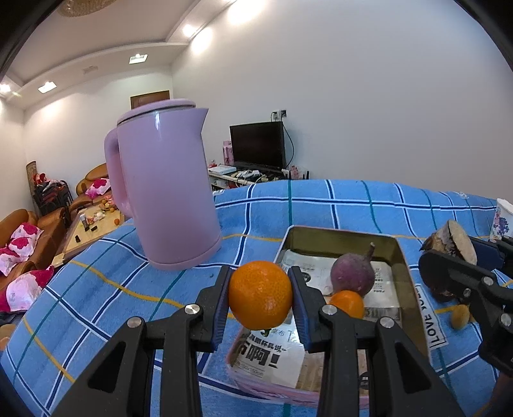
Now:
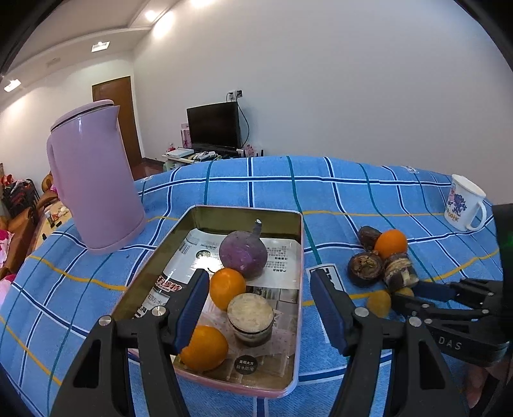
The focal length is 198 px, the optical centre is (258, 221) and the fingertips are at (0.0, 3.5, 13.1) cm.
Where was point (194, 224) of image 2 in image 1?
[290, 244]
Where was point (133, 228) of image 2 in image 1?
[212, 245]
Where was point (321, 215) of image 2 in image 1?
[399, 239]
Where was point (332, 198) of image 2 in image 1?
[404, 223]
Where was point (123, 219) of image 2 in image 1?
[200, 233]
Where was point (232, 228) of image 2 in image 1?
[322, 249]
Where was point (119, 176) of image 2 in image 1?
[199, 184]
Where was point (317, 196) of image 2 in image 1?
[392, 221]
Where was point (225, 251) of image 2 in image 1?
[343, 273]
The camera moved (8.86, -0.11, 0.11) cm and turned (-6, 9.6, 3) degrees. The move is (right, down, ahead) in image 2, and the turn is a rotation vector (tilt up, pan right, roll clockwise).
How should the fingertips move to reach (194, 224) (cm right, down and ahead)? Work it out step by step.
Match in image 1: (290, 244)
Lens distortion: small
Corrected for the turn = (290, 244) rotated by (6, -9.6, -3) degrees = (257, 222)
Disparity in x = 257 - 194 = 63 px
Pixels from centre = 257 - 258 = -1 px
Depth = (focal length * move right - pixels from centre * move ahead) / disparity = (198 * 8.86 - (-1) * 0.11) / 63 = (1754.28 - (-0.11)) / 63 = 1754.39 / 63 = 27.8 cm
Right of the camera: about -9.3 cm
Down from the camera: about 0.4 cm
From the fingertips = (right, down, depth) - fingertips = (-9.3, 0.4, 27.8) - (0.0, 3.5, 13.1) = (-9.3, -3.1, 14.7) cm
If I closed now, would that point be between the fingertips? no
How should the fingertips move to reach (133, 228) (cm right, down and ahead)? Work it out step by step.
Match in image 1: (212, 245)
Lens distortion: too large to triangulate
Depth: about 27.8 cm
Right of the camera: about -20.5 cm
Down from the camera: about 1.3 cm
From the fingertips = (right, down, depth) - fingertips = (-20.5, 1.3, 27.8) - (0.0, 3.5, 13.1) = (-20.5, -2.2, 14.7) cm
If I closed now, would that point be between the fingertips? no
